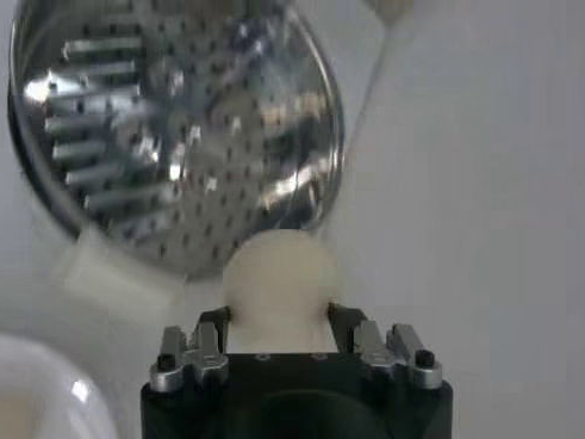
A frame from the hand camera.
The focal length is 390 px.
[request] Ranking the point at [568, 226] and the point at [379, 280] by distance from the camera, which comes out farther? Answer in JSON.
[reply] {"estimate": "point at [379, 280]"}
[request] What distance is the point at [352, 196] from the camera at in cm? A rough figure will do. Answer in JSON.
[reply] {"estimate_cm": 69}
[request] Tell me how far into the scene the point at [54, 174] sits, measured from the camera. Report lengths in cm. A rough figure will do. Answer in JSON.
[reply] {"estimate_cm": 30}
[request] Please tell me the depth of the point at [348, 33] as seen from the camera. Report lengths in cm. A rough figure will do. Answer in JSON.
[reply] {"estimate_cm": 78}
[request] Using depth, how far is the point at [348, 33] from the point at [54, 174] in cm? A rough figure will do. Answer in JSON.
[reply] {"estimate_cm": 65}
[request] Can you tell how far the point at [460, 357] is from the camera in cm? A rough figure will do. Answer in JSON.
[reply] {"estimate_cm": 41}
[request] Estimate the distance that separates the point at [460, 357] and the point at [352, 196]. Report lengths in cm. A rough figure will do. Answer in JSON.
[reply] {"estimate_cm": 34}
